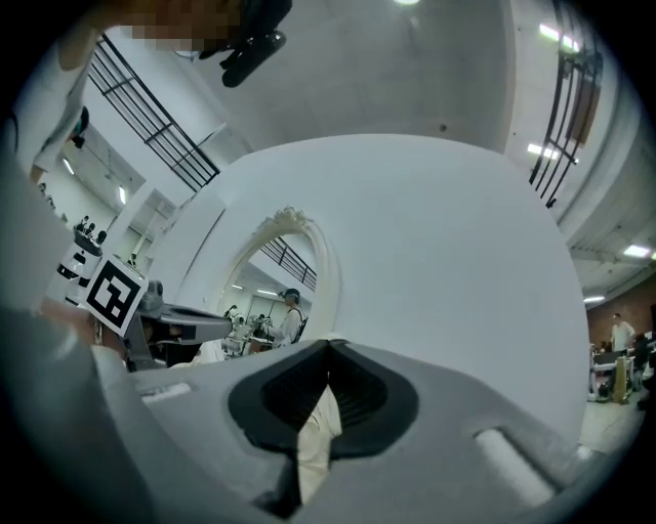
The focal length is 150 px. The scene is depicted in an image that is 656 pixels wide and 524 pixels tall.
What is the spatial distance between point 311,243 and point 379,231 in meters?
0.231

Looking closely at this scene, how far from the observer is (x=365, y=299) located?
369mm

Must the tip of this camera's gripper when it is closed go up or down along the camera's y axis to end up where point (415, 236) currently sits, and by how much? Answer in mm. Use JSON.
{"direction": "up", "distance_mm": 122}

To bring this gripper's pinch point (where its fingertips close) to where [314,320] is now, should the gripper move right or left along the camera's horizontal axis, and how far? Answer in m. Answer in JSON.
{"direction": "left", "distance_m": 0.030}

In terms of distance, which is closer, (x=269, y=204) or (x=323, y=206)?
(x=323, y=206)

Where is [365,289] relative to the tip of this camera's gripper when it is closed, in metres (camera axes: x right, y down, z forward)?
(0.097, 0.018, 0.275)

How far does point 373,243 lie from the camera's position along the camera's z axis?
17.36 inches

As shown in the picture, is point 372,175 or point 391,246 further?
point 372,175

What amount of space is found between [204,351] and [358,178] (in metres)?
0.931

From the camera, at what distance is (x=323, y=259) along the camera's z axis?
0.437m

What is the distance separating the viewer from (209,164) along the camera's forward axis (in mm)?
2785

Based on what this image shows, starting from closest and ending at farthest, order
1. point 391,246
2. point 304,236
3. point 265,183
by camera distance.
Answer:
point 391,246, point 304,236, point 265,183

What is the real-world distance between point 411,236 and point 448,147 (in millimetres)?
658

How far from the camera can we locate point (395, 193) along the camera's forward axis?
0.513 m

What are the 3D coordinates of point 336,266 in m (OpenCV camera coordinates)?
(0.020, 0.015, 0.429)

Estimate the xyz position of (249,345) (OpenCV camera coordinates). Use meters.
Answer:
(-0.264, 0.279, 0.441)

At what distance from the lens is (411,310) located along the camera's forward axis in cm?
31.7

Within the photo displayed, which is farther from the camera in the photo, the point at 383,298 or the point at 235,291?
the point at 235,291

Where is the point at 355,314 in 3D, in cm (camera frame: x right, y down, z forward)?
(6.1, 12.9, 35.8)

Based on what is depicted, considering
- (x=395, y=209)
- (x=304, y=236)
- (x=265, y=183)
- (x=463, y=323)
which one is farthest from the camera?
(x=265, y=183)

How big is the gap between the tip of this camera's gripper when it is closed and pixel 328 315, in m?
0.263

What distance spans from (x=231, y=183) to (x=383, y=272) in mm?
2054

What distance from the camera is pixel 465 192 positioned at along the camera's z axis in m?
0.415

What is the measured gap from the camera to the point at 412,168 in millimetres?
560

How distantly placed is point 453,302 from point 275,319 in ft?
1.612

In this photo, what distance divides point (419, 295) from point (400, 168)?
0.561 meters

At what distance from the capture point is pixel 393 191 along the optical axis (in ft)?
1.716
